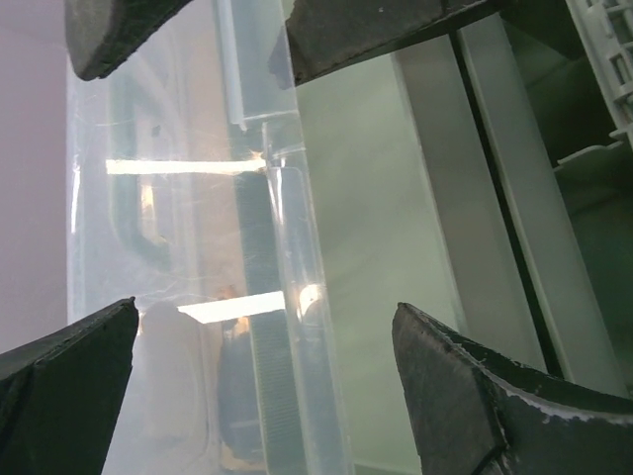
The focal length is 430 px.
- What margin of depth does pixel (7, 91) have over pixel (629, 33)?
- 40.4 centimetres
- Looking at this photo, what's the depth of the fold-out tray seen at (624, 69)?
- 19.2 centimetres
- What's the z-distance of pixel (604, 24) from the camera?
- 19.6 centimetres
